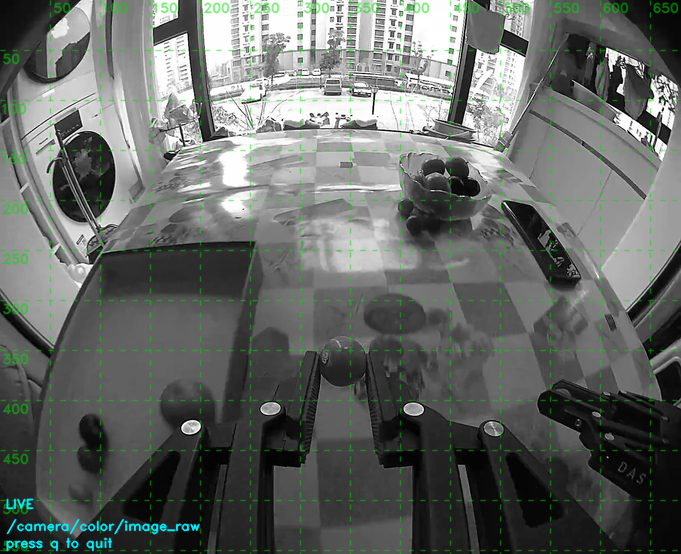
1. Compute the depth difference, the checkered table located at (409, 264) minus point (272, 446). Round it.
0.18 m
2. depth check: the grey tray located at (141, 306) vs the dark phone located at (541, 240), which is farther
the dark phone
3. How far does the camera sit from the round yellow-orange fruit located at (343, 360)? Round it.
0.11 m
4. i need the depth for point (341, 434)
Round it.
0.15 m
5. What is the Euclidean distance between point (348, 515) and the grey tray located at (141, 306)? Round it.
0.24 m
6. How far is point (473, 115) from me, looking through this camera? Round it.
1.54 m
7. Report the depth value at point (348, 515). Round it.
0.11 m
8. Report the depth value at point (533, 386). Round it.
0.16 m
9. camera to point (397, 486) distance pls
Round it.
0.13 m
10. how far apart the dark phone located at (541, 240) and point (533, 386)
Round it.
0.21 m
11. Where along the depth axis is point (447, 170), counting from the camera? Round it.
0.30 m
